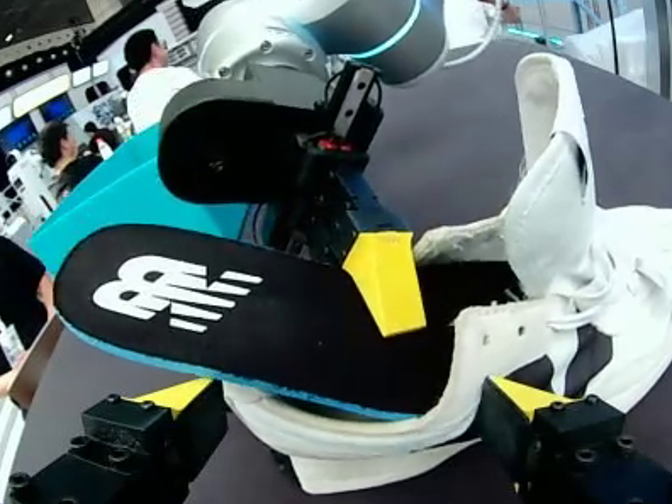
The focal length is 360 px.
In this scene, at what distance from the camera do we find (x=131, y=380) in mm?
298

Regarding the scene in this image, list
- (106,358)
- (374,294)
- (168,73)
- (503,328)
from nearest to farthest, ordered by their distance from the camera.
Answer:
(503,328), (374,294), (106,358), (168,73)

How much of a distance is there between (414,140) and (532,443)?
0.44m

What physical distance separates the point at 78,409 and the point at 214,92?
35.8 centimetres

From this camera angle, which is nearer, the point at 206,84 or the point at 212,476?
the point at 206,84

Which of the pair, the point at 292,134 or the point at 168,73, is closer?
the point at 292,134

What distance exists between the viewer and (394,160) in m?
0.43

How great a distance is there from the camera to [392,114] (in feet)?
1.81

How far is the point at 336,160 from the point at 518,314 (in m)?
0.11

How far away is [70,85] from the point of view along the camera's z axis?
5419 millimetres

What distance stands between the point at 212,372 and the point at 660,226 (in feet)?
0.74

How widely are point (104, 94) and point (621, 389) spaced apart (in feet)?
28.10

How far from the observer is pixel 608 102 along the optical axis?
14.28 inches

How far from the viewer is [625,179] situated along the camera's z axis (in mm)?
255

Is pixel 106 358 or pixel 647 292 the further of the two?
pixel 106 358

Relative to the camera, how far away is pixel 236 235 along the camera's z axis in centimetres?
41.3

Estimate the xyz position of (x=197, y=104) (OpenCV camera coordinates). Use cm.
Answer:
(-6.6, -6.9, 15.1)

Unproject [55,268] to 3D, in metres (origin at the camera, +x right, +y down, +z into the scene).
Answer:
(-0.403, 0.026, 0.398)

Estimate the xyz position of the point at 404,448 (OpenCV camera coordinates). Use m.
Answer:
(0.025, 0.075, 0.120)

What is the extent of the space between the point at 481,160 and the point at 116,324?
37.1cm

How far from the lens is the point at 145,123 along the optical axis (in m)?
1.41

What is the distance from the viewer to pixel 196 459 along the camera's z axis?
0.08 metres

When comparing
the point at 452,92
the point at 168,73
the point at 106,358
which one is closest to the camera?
the point at 106,358
